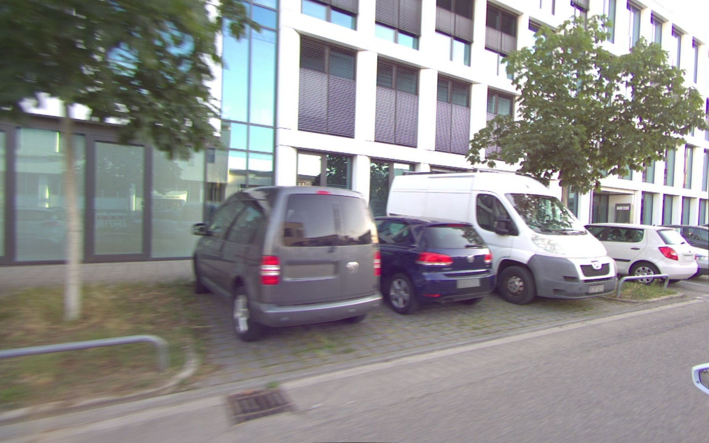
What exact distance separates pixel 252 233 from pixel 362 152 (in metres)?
8.79

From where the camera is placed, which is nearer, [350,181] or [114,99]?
[114,99]

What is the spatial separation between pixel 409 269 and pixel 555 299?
10.6 feet

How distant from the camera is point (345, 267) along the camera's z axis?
169 inches

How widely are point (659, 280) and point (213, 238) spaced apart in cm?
944

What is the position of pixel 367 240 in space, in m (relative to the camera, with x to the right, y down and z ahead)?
(0.14, 0.20, 4.76)

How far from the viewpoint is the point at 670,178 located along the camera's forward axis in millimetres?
24327

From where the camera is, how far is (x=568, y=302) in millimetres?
6567

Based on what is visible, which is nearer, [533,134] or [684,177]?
[533,134]

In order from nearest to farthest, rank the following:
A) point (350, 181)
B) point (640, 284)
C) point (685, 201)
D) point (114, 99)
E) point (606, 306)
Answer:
point (114, 99), point (606, 306), point (640, 284), point (350, 181), point (685, 201)

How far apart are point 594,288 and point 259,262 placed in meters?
5.82

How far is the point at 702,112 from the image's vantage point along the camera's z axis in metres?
7.87

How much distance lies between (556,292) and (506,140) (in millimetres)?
4112

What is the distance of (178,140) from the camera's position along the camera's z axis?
459cm

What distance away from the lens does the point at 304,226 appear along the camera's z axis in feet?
13.5

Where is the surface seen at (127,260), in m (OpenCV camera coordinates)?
(-5.74, 0.86, 9.09)

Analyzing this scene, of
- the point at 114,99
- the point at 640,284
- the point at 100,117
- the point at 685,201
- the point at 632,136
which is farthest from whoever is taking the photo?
the point at 685,201

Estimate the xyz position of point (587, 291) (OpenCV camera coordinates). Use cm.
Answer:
(393, 111, 619)

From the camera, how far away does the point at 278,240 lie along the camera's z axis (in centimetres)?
392

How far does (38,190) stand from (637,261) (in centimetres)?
3761

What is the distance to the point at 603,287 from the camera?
21.6 feet

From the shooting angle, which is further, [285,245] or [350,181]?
[350,181]

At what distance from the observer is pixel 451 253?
546 cm
